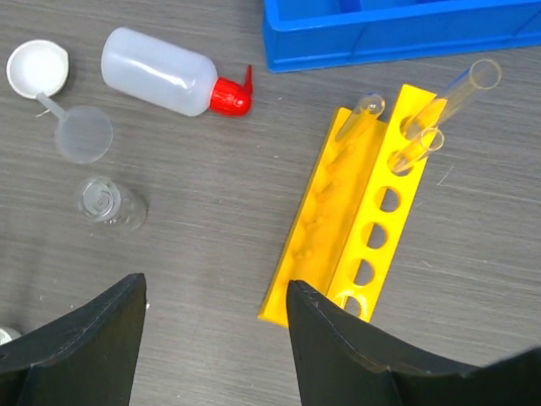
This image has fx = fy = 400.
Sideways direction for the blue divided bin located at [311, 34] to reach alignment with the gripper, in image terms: left.
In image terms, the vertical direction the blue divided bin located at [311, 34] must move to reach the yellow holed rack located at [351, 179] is down.
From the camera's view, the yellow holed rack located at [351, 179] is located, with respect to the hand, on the right.
